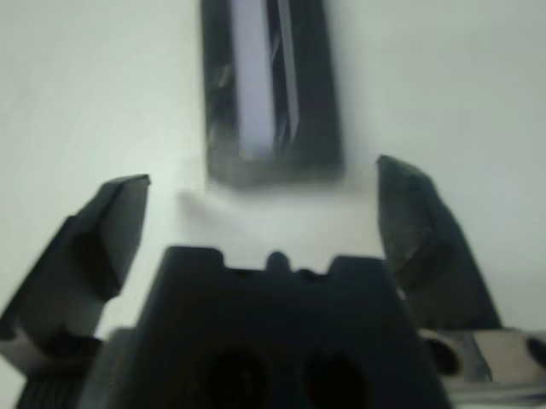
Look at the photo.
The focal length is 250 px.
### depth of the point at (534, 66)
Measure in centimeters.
About 10.0 centimeters.

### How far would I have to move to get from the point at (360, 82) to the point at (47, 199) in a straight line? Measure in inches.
About 7.1 inches.

